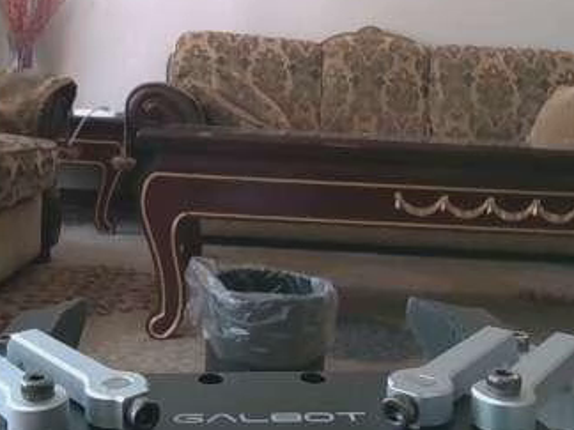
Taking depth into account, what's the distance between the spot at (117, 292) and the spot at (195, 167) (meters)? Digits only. 0.6
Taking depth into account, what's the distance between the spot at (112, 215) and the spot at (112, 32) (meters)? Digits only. 1.1
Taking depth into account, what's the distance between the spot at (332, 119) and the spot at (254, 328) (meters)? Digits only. 2.3
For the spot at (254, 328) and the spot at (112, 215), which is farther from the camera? spot at (112, 215)
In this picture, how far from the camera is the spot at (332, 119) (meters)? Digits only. 3.3
